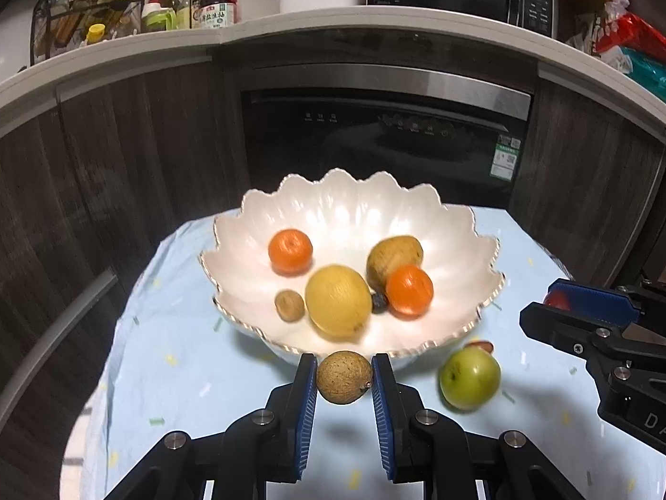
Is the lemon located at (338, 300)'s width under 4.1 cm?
Nope

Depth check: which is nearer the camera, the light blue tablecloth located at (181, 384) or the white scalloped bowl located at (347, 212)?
The light blue tablecloth

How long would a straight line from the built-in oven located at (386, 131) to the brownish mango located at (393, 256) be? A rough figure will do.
Roughly 33 cm

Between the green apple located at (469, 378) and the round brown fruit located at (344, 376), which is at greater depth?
The green apple

